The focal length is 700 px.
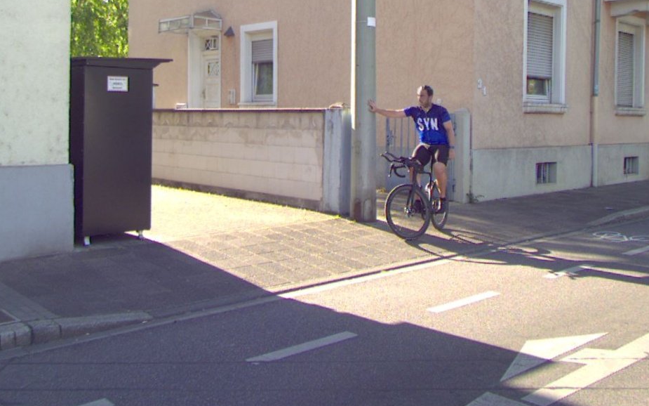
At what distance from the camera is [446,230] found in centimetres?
961

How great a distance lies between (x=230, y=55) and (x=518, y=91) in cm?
699

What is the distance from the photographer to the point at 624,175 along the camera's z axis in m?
17.0

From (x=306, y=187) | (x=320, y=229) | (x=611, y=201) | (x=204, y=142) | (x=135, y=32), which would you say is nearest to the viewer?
(x=320, y=229)

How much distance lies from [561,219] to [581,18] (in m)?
5.79

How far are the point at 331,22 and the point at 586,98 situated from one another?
566 centimetres

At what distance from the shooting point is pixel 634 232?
1035 cm

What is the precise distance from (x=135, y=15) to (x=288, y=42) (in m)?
6.68

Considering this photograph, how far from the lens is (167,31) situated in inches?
735

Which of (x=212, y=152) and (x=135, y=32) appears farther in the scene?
(x=135, y=32)

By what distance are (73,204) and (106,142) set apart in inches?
28.6

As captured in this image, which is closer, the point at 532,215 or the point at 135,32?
the point at 532,215

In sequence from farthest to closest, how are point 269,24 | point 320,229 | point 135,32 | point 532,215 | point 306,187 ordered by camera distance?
point 135,32
point 269,24
point 532,215
point 306,187
point 320,229

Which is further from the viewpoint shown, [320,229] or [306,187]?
[306,187]

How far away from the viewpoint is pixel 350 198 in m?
10.2

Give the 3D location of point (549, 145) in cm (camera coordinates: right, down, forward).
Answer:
(436, -111, 1425)

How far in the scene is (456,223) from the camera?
10158 mm

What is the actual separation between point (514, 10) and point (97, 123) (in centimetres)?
878

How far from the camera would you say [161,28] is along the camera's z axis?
17199mm

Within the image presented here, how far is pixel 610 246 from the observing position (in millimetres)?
9040

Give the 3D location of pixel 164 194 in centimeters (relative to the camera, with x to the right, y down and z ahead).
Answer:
(-268, -13, 1149)

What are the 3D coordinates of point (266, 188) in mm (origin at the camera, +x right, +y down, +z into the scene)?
(-937, -214, 11127)

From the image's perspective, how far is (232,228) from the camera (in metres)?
8.54
